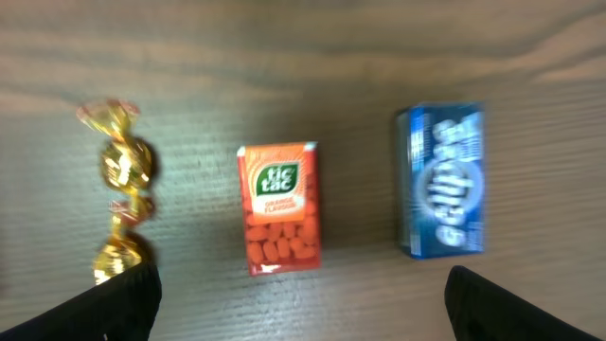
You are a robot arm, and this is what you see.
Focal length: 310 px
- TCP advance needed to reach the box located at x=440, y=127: 3.2 in
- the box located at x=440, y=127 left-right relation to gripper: right
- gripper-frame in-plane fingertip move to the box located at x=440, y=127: right 2.6 in, up 1.0 in
